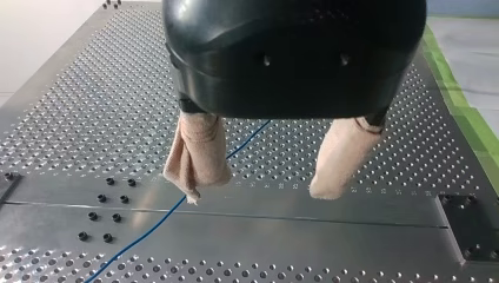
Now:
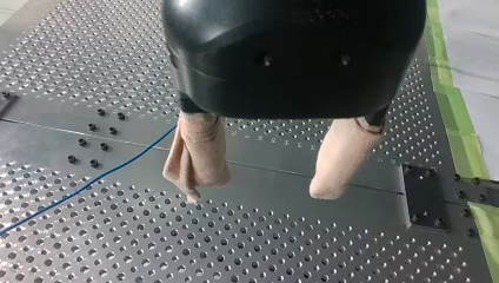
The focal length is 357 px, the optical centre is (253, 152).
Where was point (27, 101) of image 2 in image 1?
[32, 180]
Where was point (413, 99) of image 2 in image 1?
[432, 125]
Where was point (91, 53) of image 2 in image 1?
[94, 122]
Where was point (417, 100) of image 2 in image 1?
[436, 126]
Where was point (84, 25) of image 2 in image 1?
[85, 95]
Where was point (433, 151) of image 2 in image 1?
[467, 176]
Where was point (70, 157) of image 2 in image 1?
[80, 234]
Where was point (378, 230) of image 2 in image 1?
[430, 273]
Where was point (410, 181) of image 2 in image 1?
[450, 211]
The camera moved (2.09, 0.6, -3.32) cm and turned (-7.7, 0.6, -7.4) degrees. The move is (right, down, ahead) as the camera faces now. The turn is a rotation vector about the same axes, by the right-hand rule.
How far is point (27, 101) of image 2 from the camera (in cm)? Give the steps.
Match in image 1: (32, 180)
Lens distortion: small
With the camera's turn undone = (32, 180) rotated by (7.7, -0.6, 7.4) degrees = (27, 103)
Shift in y = 103 - 101 = 2 px, too small to triangulate
Depth by eye: about 52.7 cm
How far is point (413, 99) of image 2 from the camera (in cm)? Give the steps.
Match in image 1: (432, 125)
Lens distortion: small
With the camera's turn undone = (432, 125) rotated by (7.7, -0.6, 7.4) degrees = (435, 100)
Shift in x = 435 - 413 = 22 px
Pixels from centre = 435 - 253 = 182 px
Depth = (focal length * move right - pixels from centre * move ahead) / shift = (357 * 2.09 - 182 * (-3.32)) / 22 = (746.13 - (-604.24)) / 22 = 1350.37 / 22 = 61.4 cm
